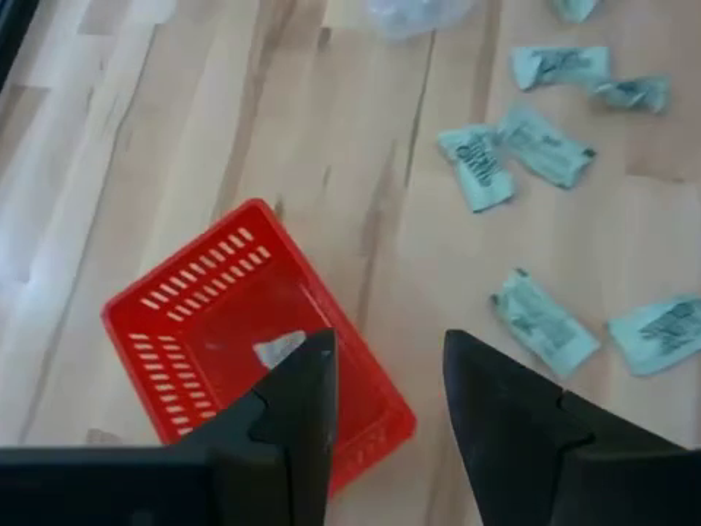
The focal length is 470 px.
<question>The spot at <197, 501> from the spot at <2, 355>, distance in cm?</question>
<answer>38.2 cm</answer>
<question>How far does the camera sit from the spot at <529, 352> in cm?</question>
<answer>27.2 cm</answer>
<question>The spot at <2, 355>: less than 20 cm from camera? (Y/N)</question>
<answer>N</answer>
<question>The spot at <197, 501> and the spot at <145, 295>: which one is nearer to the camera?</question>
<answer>the spot at <197, 501></answer>
